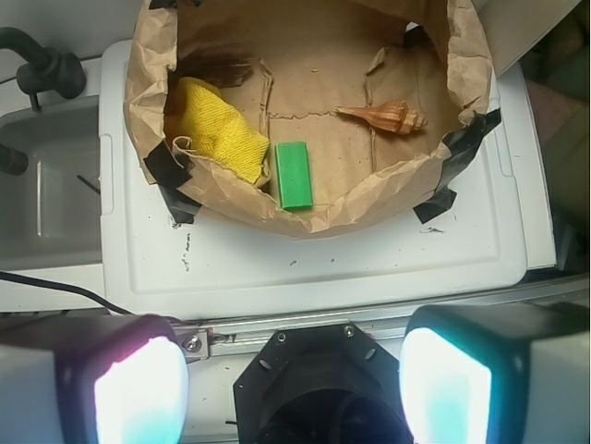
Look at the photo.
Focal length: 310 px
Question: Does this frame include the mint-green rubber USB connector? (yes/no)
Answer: no

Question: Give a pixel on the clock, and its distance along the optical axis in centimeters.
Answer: I can't find the clock in this picture.

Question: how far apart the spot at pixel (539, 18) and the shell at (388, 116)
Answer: 15.1 centimetres

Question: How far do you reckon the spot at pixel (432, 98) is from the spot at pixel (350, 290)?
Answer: 20.1 centimetres

